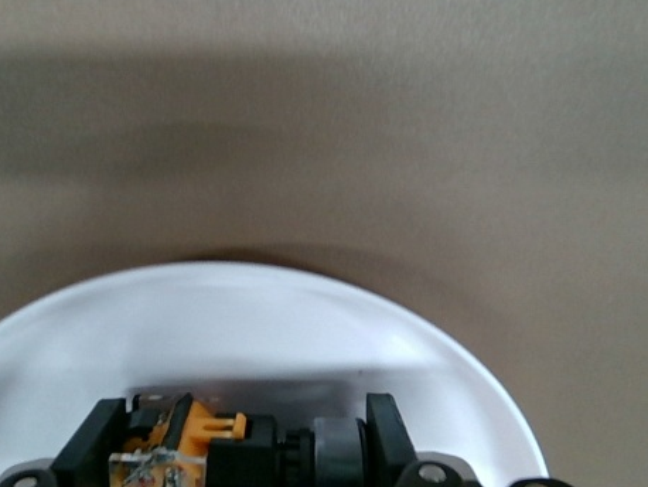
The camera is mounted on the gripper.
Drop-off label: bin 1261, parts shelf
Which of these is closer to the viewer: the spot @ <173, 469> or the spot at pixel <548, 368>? the spot @ <173, 469>
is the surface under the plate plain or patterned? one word Plain
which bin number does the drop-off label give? Bin 1261
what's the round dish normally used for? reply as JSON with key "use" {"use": "serving food"}
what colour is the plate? White
